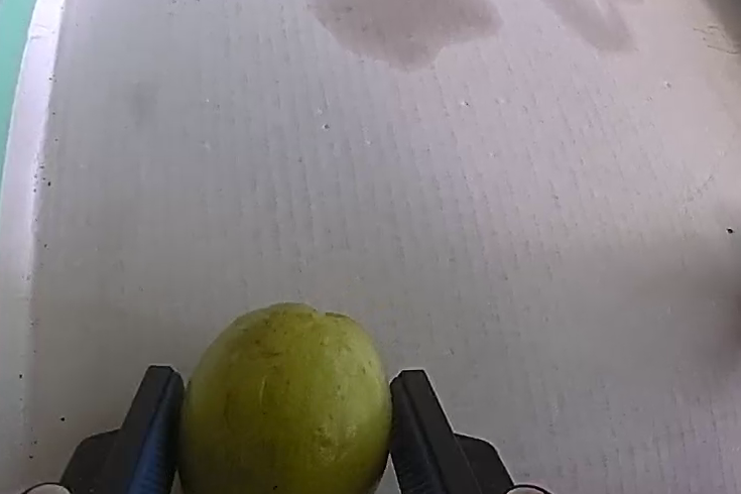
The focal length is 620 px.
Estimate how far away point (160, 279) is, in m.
0.145
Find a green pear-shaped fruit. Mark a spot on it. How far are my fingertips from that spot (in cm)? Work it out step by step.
Where the fingertips would meet: pixel (278, 381), depth ≈ 13.1 cm
Green pear-shaped fruit: pixel (284, 457), depth ≈ 9.3 cm
Ahead = object depth - fingertip depth = 9.3 - 13.1 = -3.8 cm
Right of the fingertips ≈ 0.1 cm
Down from the fingertips ≈ 0.3 cm
Distance = sqrt(ahead^2 + right^2 + down^2) = sqrt((-3.8)^2 + 0.1^2 + 0.3^2) = 3.8 cm
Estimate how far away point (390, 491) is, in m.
0.125
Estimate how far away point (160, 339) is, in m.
0.139
